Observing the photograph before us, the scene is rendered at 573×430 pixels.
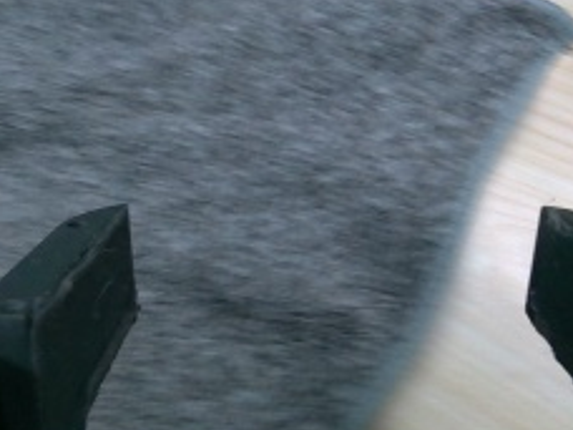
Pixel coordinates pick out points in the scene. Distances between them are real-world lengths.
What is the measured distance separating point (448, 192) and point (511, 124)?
1.37 inches

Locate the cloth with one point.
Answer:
(131, 152)

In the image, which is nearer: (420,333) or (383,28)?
(420,333)

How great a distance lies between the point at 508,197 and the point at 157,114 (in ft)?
0.40

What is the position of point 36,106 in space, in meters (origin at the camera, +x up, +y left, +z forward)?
(0.040, 0.091, 0.197)

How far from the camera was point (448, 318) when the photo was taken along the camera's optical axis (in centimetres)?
15.8

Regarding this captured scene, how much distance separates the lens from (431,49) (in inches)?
7.82

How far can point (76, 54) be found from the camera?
0.21m

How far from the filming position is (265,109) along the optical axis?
191 mm

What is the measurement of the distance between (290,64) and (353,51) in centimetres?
2.4

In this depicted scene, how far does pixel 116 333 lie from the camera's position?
8.9 cm

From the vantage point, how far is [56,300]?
6.8cm

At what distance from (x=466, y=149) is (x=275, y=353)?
0.297 feet

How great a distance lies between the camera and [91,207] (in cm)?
17.8

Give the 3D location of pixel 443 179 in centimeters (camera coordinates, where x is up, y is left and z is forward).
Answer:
(1.1, -5.1, 17.6)

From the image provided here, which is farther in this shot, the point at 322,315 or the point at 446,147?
the point at 446,147

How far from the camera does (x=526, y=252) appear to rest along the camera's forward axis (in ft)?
0.54

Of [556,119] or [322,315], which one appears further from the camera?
[556,119]
